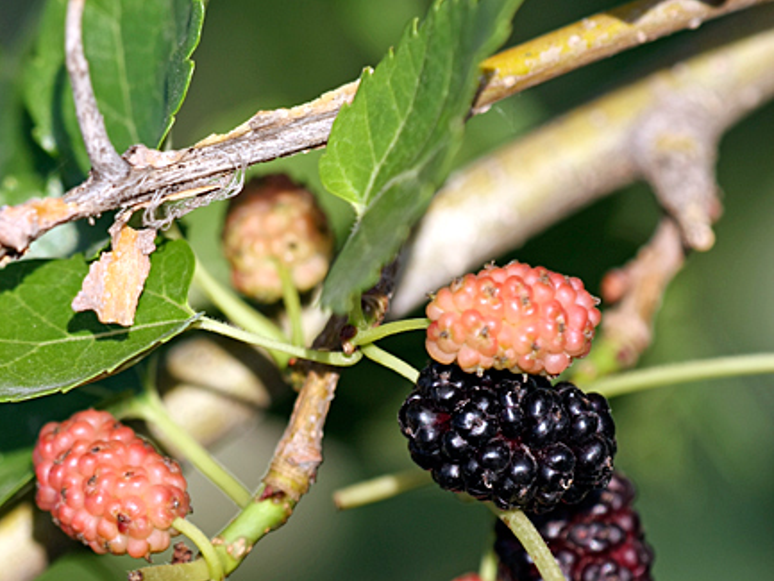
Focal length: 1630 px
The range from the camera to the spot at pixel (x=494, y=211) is 0.19 metres.
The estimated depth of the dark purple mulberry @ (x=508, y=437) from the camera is 0.14 metres.
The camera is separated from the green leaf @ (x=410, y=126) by 0.13 metres.
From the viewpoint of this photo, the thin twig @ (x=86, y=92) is 0.14 metres away.
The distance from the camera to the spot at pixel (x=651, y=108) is 0.19 metres.
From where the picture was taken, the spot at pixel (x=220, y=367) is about 0.18 metres away.
